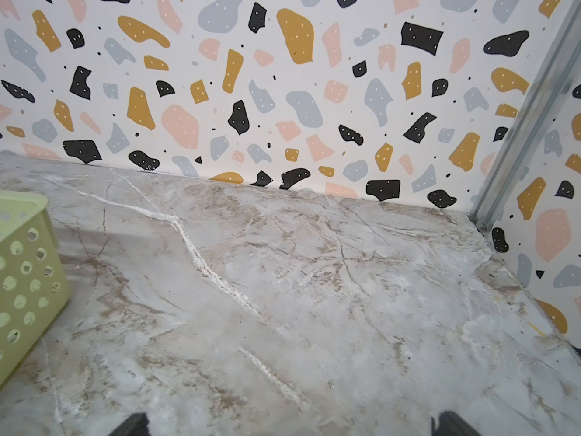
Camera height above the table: 0.202 m
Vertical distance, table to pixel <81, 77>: 0.107 m
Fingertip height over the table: 0.104 m
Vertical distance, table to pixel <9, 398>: 0.000 m
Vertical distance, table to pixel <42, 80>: 0.097 m
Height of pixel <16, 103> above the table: 0.062 m
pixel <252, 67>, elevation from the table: 0.143 m
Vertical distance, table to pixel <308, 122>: 0.084 m
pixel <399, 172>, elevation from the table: 0.031 m
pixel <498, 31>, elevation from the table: 0.212 m
